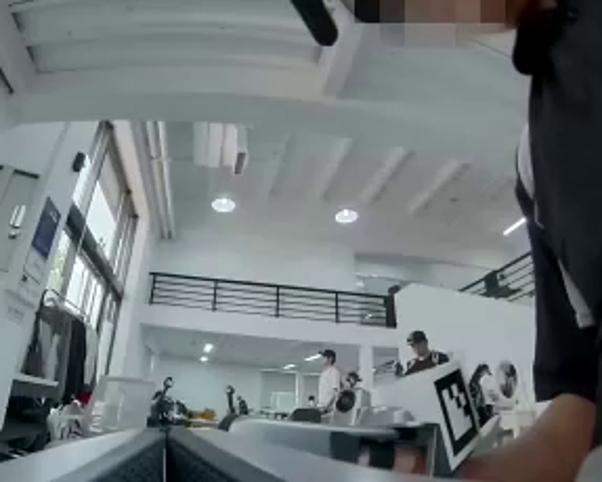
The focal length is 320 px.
Quick one: point (105, 145) nearer the lens than point (433, 428)?
=> Nope.
Am I right that point (204, 28) is closer to the camera than point (326, 449), or not?
=> Nope.
depth of point (36, 363)
=> 1.7 m.
How far from the camera would you say point (355, 160) is?
=> 5.8 m.
How far away from the viewer does point (22, 49) sit?
=> 1.3 m.
What is the Euclidean distance between point (326, 449) and point (22, 49)?
=> 2.4 m.
